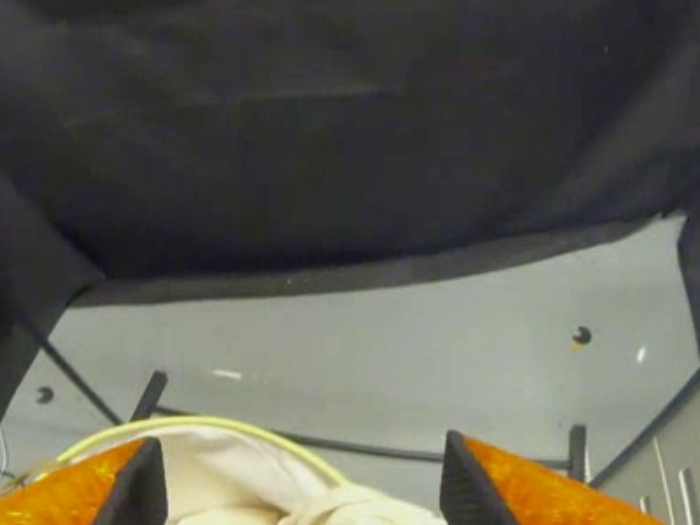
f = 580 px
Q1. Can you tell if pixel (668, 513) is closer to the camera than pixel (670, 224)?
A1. yes

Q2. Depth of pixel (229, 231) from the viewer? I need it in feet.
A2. Measured from the camera, pixel (229, 231) is 3.9 feet away.

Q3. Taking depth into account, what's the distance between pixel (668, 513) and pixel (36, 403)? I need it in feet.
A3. The Euclidean distance from pixel (668, 513) to pixel (36, 403) measures 4.5 feet.

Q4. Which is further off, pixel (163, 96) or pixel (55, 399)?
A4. Between pixel (163, 96) and pixel (55, 399), the more distant from the lens is pixel (55, 399).

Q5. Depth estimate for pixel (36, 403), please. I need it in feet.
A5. The camera is separated from pixel (36, 403) by 4.1 feet.

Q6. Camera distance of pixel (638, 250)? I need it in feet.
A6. The estimated depth of pixel (638, 250) from the camera is 4.2 feet.

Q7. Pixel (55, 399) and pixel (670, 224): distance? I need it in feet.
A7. The straight-line distance between pixel (55, 399) and pixel (670, 224) is 5.3 feet.

